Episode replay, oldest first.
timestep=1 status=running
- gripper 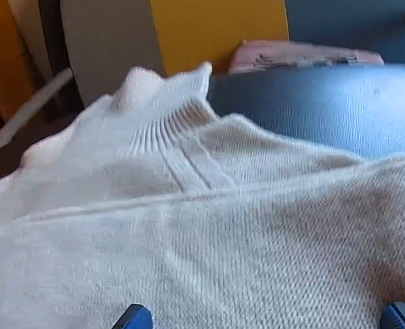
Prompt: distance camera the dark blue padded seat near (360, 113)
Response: around 196 millimetres

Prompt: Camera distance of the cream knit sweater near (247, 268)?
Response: around 117 millimetres

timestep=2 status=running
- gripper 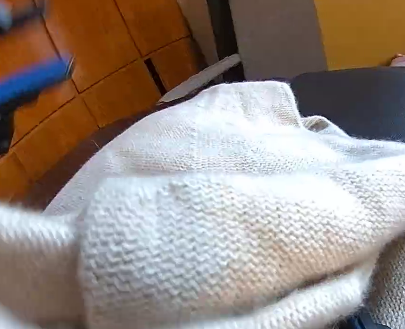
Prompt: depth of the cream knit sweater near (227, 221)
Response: around 79 millimetres

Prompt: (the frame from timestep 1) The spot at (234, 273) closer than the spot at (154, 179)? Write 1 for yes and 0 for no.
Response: 1

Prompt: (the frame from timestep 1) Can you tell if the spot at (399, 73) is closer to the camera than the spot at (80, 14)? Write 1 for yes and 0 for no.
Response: 1

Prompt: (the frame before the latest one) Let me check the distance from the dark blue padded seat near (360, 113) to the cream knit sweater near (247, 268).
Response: around 154 millimetres

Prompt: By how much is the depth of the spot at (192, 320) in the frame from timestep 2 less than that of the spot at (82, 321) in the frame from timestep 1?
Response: 57 millimetres

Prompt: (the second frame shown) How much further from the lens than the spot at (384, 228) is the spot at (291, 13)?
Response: around 820 millimetres

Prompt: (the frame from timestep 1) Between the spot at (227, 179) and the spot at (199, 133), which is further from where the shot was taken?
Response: the spot at (199, 133)

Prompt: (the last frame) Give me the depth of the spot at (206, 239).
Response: around 76 millimetres

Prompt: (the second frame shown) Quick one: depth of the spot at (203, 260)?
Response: around 72 millimetres

